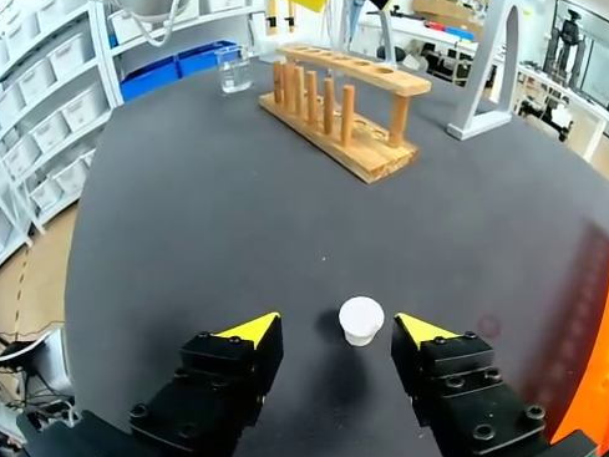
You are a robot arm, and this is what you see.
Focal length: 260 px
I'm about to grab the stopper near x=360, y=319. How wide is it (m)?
0.023 meters
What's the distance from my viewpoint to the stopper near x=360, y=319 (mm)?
121 millimeters
